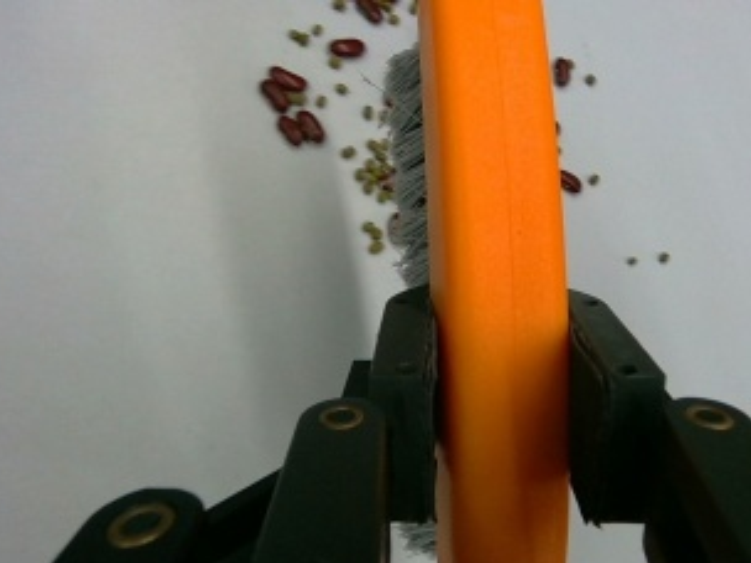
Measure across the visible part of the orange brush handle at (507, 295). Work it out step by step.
True size ≈ 2.1 cm
Endpoints: (434, 298), (565, 293)
Size in pixels = √((565 - 434)² + (298 - 293)²) = 131 px
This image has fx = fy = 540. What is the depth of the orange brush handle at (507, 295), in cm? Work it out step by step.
Depth = focal length · true size / size in pixels = 540 · 2.1 / 131 = 8.7 cm
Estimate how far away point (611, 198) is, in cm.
26.6
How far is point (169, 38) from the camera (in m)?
0.207
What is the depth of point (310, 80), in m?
0.224
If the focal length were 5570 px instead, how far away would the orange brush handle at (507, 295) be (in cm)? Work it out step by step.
Depth = focal length · true size / size in pixels = 5570 · 2.1 / 131 = 89.3 cm
